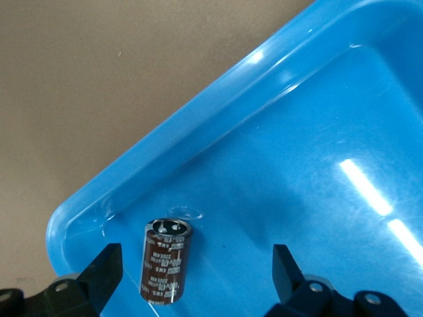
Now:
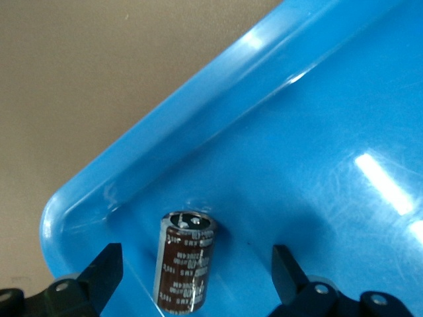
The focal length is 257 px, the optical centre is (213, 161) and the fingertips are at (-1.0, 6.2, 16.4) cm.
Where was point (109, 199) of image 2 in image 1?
[105, 210]
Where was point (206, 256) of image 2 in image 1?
[179, 258]
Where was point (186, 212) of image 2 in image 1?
[167, 219]
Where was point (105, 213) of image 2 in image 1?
[102, 221]
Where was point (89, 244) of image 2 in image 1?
[88, 247]
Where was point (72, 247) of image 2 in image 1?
[74, 251]
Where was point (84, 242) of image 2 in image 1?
[84, 246]
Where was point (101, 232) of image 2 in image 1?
[98, 237]
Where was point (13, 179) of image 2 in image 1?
[19, 189]
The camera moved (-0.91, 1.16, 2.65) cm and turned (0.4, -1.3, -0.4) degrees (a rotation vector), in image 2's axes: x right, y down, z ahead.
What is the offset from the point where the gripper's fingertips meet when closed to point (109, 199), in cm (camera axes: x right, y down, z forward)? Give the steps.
In image 1: (105, 210)
Lens distortion: small
Without the rotation = (105, 210) rotated by (-0.4, 1.3, 0.4) degrees = (111, 211)
Disparity in y = 211 - 199 = 12 px
Pixels from centre = 211 - 161 = 50 px
Depth = (focal length · move down - pixels from centre · move ahead) / disparity = (257 · 1.16 - 50 · 2.65) / 12 = (298.12 - 132.5) / 12 = 165.62 / 12 = 13.8 cm
Right of the camera = (x - centre x) · depth / focal length = (109 - 213) · 13.8 / 257 = -5.6 cm
Down from the camera = (y - centre y) · depth / focal length = (199 - 161) · 13.8 / 257 = 2.0 cm
Offset = (right, down, depth) - fingertips = (-5.6, 2.0, 13.8) - (-1.0, 6.2, 16.4) = (-4.6, -4.2, -2.6) cm
Is that point where the fingertips would close? no
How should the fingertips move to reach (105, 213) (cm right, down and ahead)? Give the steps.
In image 1: (102, 221)
Lens distortion: small
Without the rotation = (102, 221) rotated by (-0.4, 1.3, 0.4) degrees = (108, 222)
Disparity in y = 222 - 213 = 9 px, too small to triangulate
Depth by eye ≈ 15.7 cm
Right of the camera = (x - centre x) · depth / focal length = (105 - 213) · 15.7 / 257 = -6.6 cm
Down from the camera = (y - centre y) · depth / focal length = (213 - 161) · 15.7 / 257 = 3.2 cm
Offset = (right, down, depth) - fingertips = (-6.6, 3.2, 15.7) - (-1.0, 6.2, 16.4) = (-5.6, -3.0, -0.7) cm
Is that point where the fingertips would close? no
